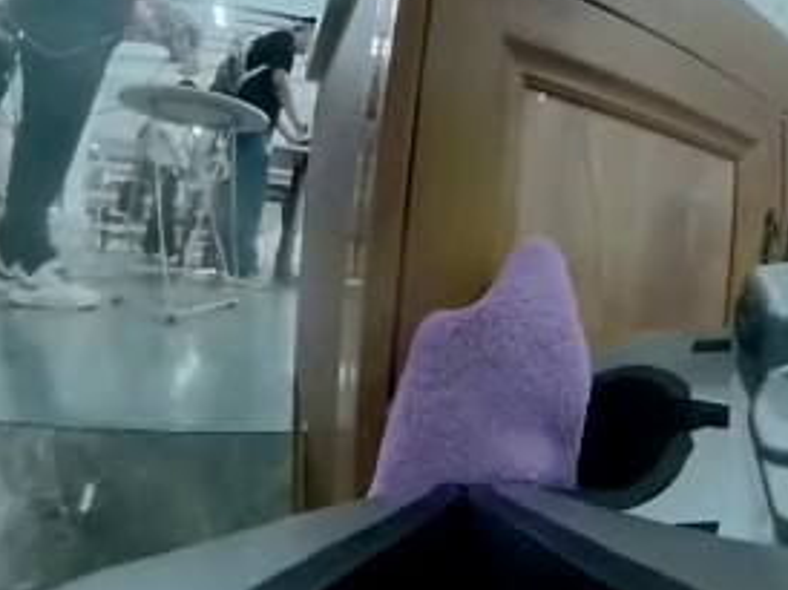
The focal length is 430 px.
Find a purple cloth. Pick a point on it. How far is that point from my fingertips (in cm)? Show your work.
Where the fingertips would meet: pixel (478, 471), depth ~ 11.0 cm
Purple cloth: pixel (493, 387), depth ~ 12.8 cm
Forward = object depth - fingertip depth = 12.8 - 11.0 = 1.8 cm
Right of the fingertips ~ 0.5 cm
Down from the fingertips ~ -1.9 cm
Distance = sqrt(forward**2 + right**2 + down**2) = sqrt(1.8**2 + 0.5**2 + (-1.9)**2) = 2.7 cm
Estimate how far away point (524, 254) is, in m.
0.154
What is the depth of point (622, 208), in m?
0.215
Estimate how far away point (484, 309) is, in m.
0.136
